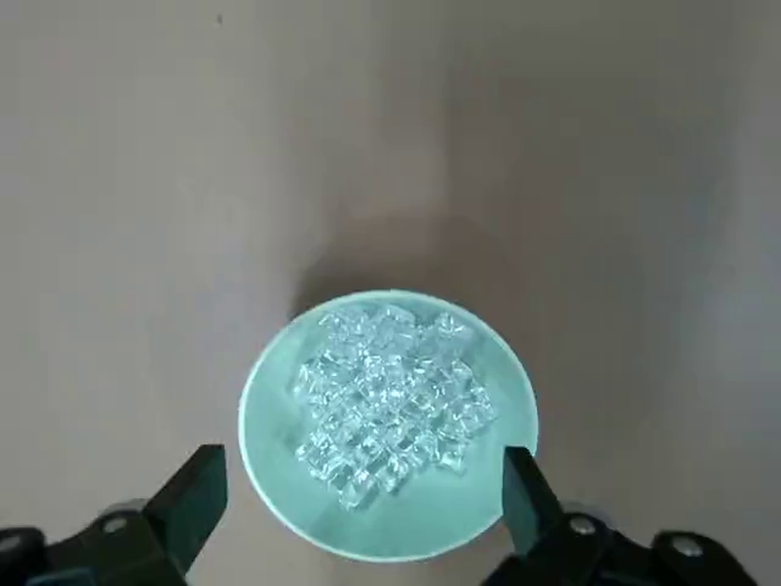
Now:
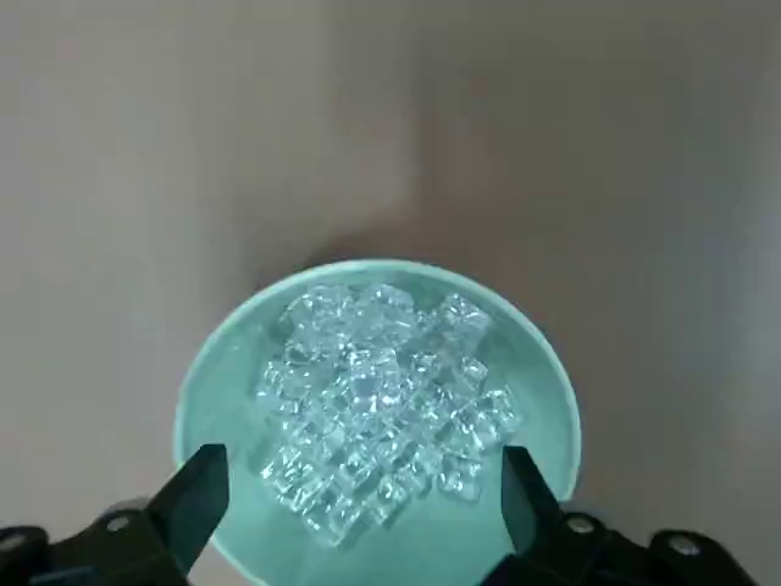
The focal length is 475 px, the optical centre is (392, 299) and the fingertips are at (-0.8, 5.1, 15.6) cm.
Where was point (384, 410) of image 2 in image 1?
[392, 402]
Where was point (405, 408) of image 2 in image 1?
[408, 401]
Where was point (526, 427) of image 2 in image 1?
[502, 416]
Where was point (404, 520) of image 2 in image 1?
[408, 488]
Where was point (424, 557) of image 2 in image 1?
[423, 516]
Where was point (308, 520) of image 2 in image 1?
[333, 487]
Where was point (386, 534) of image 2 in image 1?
[394, 499]
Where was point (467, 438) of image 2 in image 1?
[457, 425]
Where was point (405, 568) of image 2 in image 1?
[409, 524]
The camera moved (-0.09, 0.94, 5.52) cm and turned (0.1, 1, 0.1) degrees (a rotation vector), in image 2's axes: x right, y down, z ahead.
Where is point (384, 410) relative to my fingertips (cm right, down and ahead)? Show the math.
Match in image 1: (392, 402)
Lens distortion: small
Corrected for the turn = (392, 402) rotated by (-0.1, -1, -0.1) degrees = (384, 403)
Disparity in y = 403 - 410 = -7 px, too small to triangulate
Depth ≈ 19.3 cm
Right of the camera = (x - centre x) · depth / focal length = (384 - 392) · 19.3 / 475 = -0.3 cm
Down from the camera = (y - centre y) · depth / focal length = (410 - 299) · 19.3 / 475 = 4.5 cm
Offset = (right, down, depth) - fingertips = (-0.3, 4.5, 19.3) - (-0.8, 5.1, 15.6) = (0.5, -0.6, 3.7) cm
Is that point where the fingertips would close? no
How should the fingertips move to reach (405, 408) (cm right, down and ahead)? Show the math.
Match in image 1: (408, 401)
Lens distortion: small
Corrected for the turn = (408, 401) rotated by (-0.1, -1, -0.1) degrees = (400, 402)
Disparity in y = 402 - 408 = -6 px, too small to triangulate
Depth ≈ 19.3 cm
Right of the camera = (x - centre x) · depth / focal length = (405 - 392) · 19.3 / 475 = 0.5 cm
Down from the camera = (y - centre y) · depth / focal length = (408 - 299) · 19.3 / 475 = 4.4 cm
Offset = (right, down, depth) - fingertips = (0.5, 4.4, 19.3) - (-0.8, 5.1, 15.6) = (1.3, -0.7, 3.7) cm
Is that point where the fingertips would close? no
